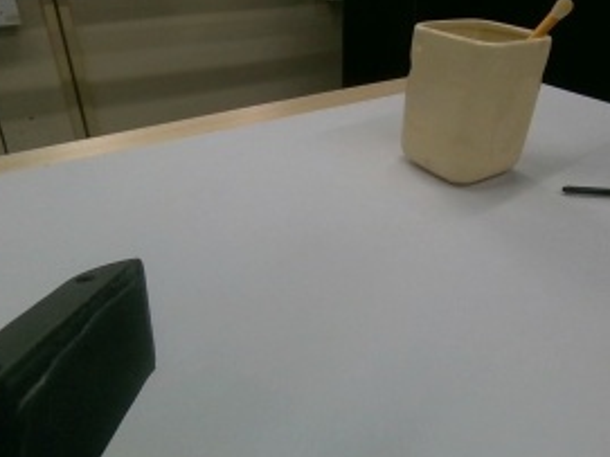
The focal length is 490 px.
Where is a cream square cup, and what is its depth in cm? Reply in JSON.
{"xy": [476, 75], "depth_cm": 34.1}
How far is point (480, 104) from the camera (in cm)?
35.0
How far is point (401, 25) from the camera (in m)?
1.42
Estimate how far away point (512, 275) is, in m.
0.30
